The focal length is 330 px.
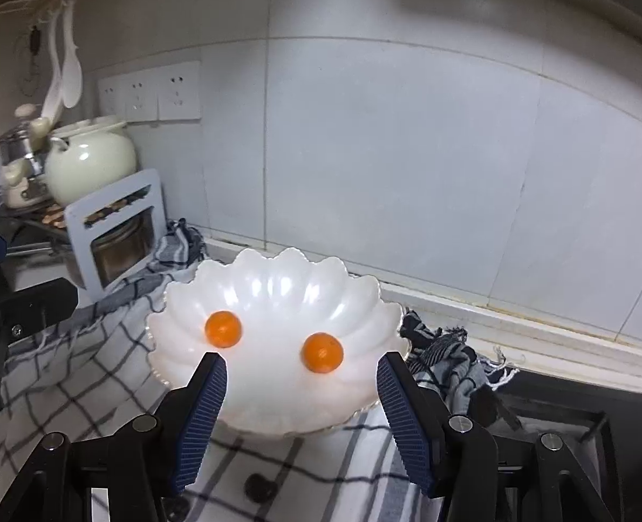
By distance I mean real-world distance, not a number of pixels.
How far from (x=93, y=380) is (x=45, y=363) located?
91 millimetres

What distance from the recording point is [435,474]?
62 millimetres

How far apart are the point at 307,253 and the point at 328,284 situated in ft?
0.213

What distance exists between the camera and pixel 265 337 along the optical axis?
403mm

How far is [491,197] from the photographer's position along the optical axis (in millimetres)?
359

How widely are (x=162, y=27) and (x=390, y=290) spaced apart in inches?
20.90

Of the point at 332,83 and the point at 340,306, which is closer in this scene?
the point at 332,83

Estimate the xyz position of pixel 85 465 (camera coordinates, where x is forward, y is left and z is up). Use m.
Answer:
(0.054, 0.057, -0.050)

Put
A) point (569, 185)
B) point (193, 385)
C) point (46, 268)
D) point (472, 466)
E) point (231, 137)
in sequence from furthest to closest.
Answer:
point (46, 268) > point (231, 137) > point (569, 185) > point (193, 385) > point (472, 466)

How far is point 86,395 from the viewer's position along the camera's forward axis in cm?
29.1

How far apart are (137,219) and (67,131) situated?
188mm

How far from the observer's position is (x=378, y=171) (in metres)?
0.395

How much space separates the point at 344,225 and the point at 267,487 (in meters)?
0.331

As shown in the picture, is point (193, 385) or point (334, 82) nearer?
point (193, 385)

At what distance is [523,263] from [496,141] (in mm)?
163

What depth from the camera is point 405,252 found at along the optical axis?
0.436m

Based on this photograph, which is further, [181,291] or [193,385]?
[181,291]

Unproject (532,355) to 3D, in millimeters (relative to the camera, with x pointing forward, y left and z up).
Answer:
(404, -313, -136)

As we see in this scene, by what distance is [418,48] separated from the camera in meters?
0.306

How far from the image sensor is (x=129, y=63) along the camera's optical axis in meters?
0.421

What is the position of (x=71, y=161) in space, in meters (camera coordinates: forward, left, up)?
(0.360, 0.353, 0.146)

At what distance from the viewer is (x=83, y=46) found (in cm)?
42.5

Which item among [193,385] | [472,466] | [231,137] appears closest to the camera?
[472,466]
